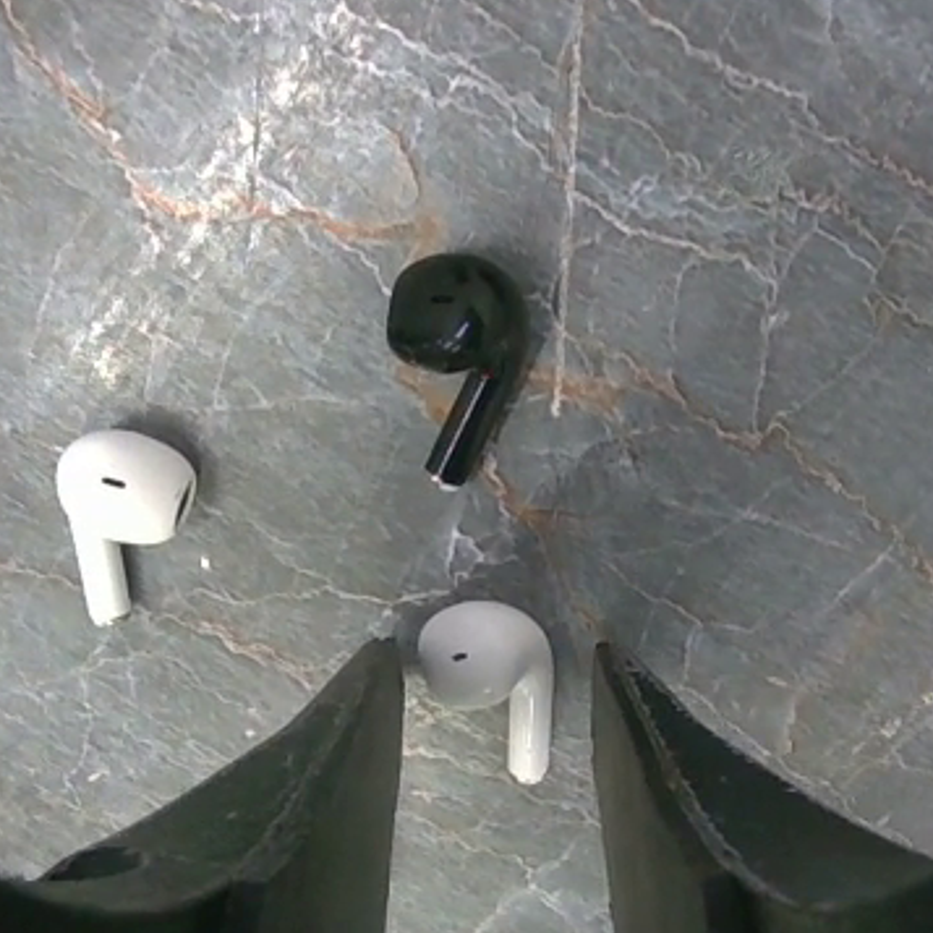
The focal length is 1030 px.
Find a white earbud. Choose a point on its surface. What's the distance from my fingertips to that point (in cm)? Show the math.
Where the fingertips would meet: pixel (496, 670), depth ≈ 14.9 cm
White earbud: pixel (482, 649), depth ≈ 14.7 cm
Forward = object depth - fingertip depth = 14.7 - 14.9 = -0.2 cm
Right of the fingertips ≈ -0.2 cm
Down from the fingertips ≈ -0.3 cm
Distance = sqrt(forward^2 + right^2 + down^2) = sqrt((-0.2)^2 + (-0.2)^2 + (-0.3)^2) = 0.4 cm
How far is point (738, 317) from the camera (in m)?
0.133
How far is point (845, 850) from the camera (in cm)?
7.7
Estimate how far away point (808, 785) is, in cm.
15.7
